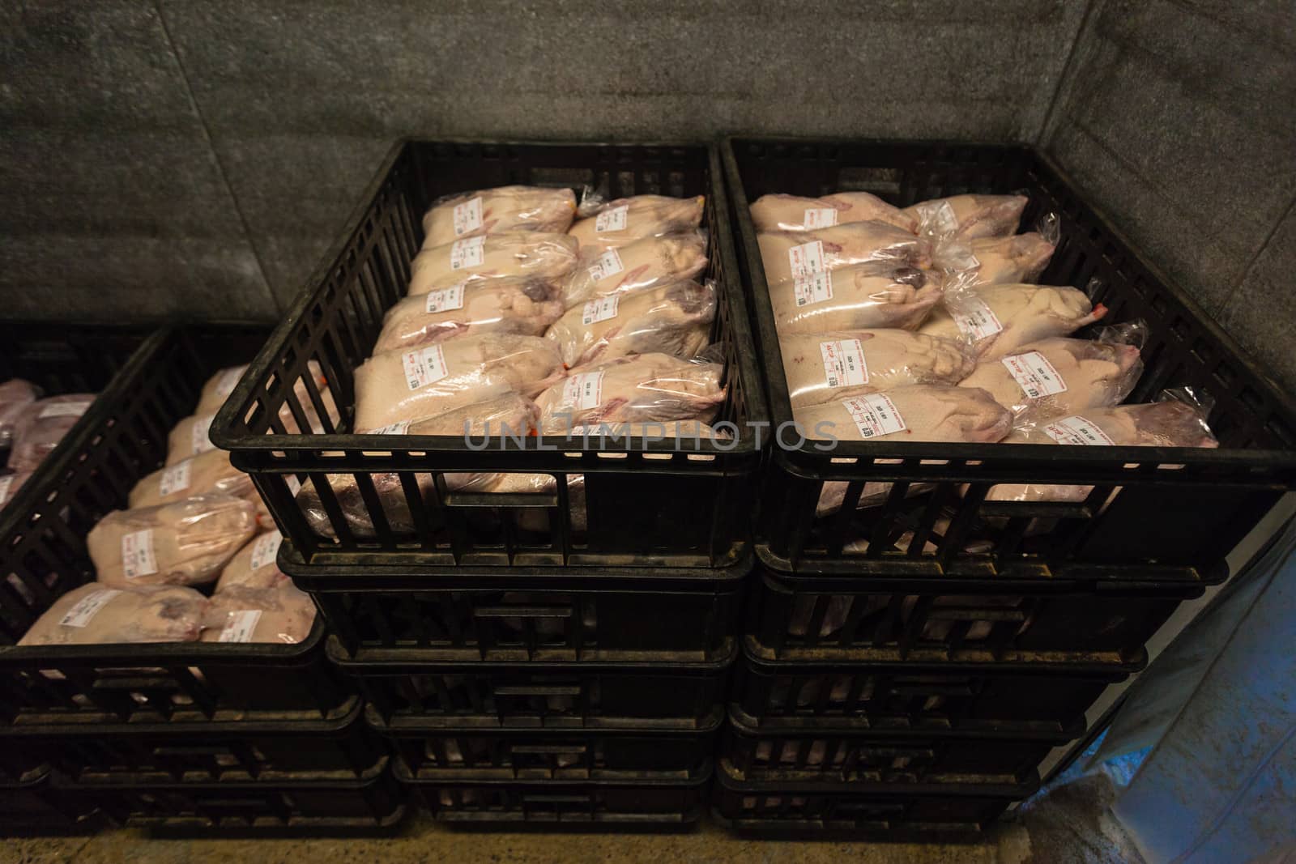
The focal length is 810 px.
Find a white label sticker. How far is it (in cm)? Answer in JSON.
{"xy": [1077, 432], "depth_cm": 84.1}
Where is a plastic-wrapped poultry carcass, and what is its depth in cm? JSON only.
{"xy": [451, 377], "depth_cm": 93.5}
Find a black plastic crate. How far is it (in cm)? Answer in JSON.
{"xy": [483, 526], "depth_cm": 86.9}
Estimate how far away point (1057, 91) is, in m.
1.213
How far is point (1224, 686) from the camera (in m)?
0.942
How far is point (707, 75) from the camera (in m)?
1.205
